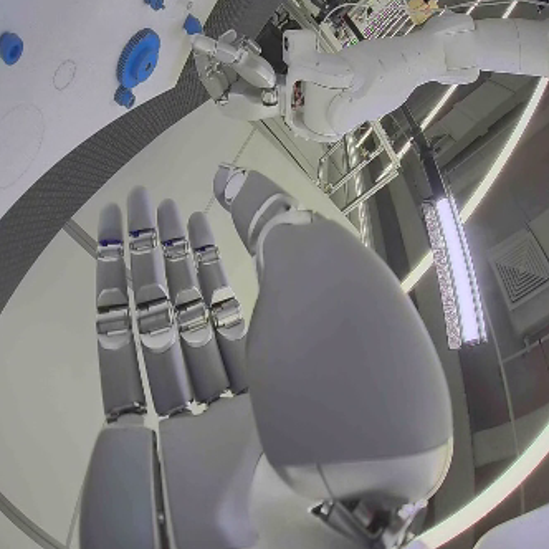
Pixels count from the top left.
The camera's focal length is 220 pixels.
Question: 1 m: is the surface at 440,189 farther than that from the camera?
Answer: nope

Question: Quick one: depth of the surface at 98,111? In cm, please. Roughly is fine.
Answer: 20 cm

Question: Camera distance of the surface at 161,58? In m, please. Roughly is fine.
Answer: 0.24 m

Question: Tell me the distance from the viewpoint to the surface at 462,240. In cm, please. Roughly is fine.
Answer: 53 cm

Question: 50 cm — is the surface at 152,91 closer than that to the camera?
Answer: yep

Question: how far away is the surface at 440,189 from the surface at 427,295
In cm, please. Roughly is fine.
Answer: 228 cm

